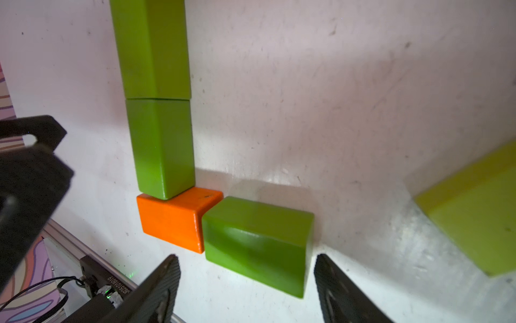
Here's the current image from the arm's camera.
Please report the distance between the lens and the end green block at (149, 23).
0.098m.
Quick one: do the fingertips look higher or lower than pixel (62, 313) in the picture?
Higher.
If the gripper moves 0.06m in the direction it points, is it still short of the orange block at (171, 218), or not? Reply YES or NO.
NO.
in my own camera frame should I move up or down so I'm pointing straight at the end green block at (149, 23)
Up.
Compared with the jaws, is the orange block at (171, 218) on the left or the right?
Left.
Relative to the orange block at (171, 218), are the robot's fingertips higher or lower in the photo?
Lower.
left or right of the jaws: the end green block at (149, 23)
Left.
